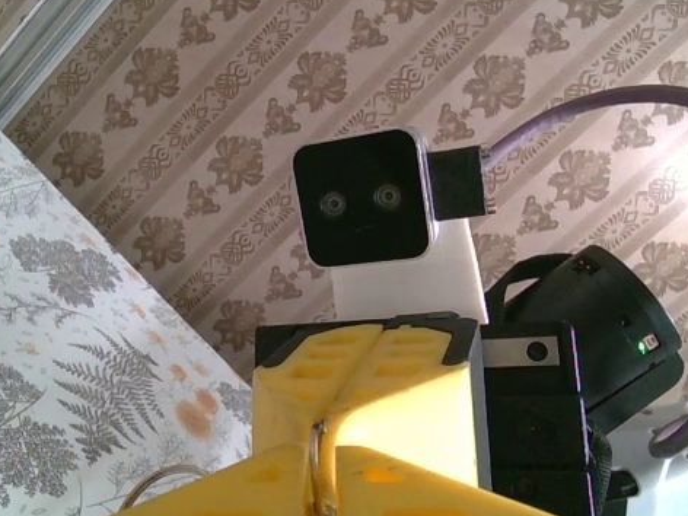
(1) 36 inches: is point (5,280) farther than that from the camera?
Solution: No
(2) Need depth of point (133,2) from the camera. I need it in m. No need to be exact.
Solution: 0.64 metres.
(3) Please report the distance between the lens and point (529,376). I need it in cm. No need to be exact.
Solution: Around 18 centimetres.
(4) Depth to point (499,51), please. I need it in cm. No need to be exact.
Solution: 63 centimetres.
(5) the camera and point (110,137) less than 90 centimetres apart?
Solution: Yes
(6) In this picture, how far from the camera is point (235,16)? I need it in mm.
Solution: Maybe 637 millimetres.
